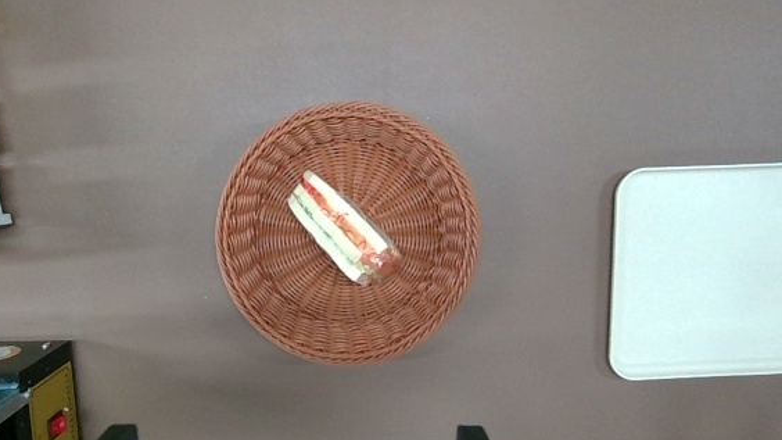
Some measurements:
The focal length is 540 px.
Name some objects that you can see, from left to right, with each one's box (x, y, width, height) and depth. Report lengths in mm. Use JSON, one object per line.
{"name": "brown wicker basket", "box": [216, 103, 264, 262], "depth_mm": 599}
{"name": "packaged bread", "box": [288, 171, 114, 115], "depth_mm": 545}
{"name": "white rectangular tray", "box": [609, 164, 173, 215], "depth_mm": 638}

